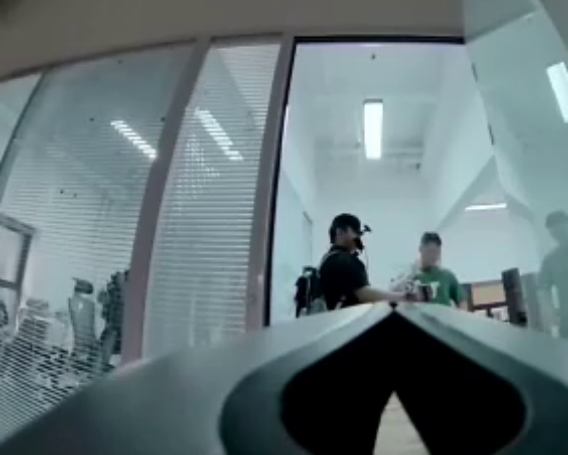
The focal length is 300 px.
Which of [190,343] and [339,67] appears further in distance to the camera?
[339,67]

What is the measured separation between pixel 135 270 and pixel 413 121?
3885 millimetres

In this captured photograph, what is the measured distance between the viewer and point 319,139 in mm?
4538

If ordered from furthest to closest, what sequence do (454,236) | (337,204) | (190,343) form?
(337,204) → (454,236) → (190,343)

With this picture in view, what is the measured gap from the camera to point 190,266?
3.785 ft

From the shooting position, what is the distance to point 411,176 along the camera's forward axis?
462.8cm

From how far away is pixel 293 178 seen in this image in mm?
3310

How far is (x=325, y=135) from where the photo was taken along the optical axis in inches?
174.40

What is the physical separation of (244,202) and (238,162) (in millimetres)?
170

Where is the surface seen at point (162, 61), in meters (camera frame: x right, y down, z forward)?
(-0.676, -0.802, 1.469)

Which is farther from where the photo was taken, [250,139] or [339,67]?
[339,67]

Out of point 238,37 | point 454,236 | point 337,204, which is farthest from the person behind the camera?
point 337,204

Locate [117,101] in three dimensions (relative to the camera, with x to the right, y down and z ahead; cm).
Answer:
(-86.3, -57.1, 146.5)

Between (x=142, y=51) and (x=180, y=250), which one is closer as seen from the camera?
(x=180, y=250)

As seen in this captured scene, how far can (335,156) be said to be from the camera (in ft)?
15.856

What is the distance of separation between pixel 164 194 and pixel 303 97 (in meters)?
2.916

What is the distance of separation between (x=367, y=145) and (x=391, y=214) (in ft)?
5.096

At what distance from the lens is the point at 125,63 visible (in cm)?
153.9

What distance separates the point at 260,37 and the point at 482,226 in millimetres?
3892

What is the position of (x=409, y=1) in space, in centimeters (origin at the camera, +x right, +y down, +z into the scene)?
(58.5, -118.5, 120.3)

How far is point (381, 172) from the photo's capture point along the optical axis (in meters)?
4.741

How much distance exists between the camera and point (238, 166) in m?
1.202

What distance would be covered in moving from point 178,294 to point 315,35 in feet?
4.084
